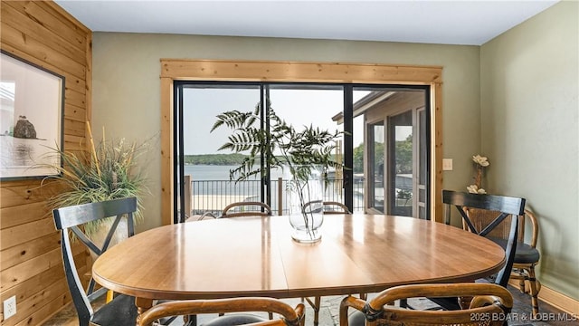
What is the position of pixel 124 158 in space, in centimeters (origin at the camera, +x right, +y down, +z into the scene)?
(-157, -5, 279)

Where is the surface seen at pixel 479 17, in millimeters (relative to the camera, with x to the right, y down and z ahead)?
(1698, -1301, 2625)

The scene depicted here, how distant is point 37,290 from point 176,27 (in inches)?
96.9

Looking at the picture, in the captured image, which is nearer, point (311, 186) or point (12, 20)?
point (311, 186)

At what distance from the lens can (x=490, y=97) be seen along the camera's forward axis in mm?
3121

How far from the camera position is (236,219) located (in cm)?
206

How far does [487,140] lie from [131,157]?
3.68m

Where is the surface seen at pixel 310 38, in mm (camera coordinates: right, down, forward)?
(222, -1298, 3057)

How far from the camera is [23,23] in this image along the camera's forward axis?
2082 millimetres

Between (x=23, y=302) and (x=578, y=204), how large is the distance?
416 centimetres

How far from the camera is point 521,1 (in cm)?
237

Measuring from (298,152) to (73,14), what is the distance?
251cm

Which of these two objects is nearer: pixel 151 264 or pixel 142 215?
pixel 151 264

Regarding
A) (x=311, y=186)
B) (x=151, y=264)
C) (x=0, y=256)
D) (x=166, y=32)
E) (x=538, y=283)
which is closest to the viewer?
(x=151, y=264)

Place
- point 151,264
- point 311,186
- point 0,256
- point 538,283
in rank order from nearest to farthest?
point 151,264, point 311,186, point 0,256, point 538,283

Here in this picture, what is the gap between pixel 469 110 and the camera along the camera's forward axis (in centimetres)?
326

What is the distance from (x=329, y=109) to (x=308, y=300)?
1.96m

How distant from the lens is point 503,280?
1.42 meters

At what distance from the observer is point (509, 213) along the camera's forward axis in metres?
1.66

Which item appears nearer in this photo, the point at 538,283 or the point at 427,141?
the point at 538,283

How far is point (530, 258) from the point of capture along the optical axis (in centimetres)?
220

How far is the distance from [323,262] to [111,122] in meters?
2.69

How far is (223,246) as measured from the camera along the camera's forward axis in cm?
142
